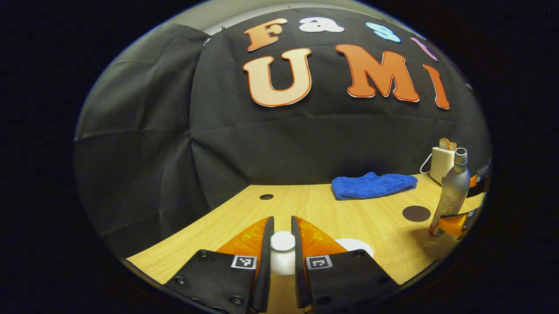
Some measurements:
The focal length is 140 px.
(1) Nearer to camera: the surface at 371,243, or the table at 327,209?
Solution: the surface at 371,243
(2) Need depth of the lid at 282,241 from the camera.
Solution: 0.094 m
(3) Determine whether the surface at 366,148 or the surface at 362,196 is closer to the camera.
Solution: the surface at 362,196
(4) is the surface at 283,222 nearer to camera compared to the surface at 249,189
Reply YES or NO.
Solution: YES
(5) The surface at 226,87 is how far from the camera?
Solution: 0.561 m
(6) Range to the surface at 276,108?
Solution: 0.548 m
